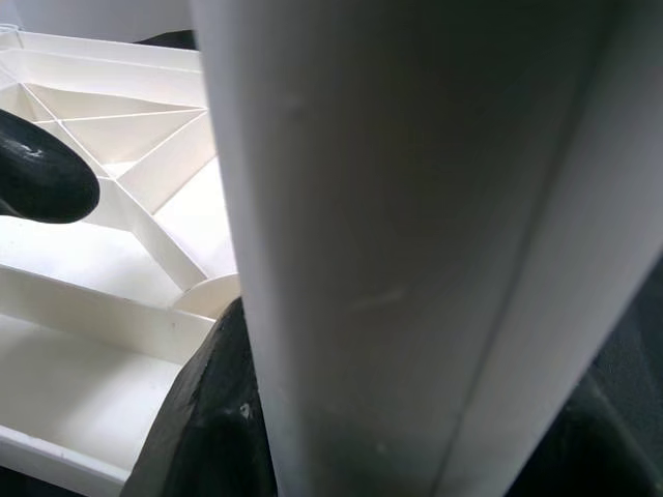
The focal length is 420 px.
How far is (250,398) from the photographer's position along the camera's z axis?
2.37 inches

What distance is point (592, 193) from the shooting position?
0.046 meters

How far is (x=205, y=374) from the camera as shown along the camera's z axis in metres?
0.062

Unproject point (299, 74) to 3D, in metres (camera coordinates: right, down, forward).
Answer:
(-0.003, -0.018, 0.044)

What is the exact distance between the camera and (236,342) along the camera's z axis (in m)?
0.065

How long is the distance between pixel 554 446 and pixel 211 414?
5.0cm

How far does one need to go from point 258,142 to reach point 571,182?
35 mm

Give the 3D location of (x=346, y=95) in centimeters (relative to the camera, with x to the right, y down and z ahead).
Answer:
(0.1, -1.5, 4.3)

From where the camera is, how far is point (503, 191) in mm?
45

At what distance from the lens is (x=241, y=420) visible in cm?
5.8

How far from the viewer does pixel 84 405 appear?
128 mm

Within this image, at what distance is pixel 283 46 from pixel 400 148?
0.64 inches

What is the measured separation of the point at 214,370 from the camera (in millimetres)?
62

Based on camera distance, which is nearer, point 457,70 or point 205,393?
point 457,70

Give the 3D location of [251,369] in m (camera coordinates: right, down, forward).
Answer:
(-0.012, 0.019, 0.063)

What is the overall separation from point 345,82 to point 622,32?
25mm

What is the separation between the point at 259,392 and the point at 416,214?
0.036 metres

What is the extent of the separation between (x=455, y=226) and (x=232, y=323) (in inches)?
1.54

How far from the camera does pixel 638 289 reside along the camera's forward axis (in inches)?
2.39
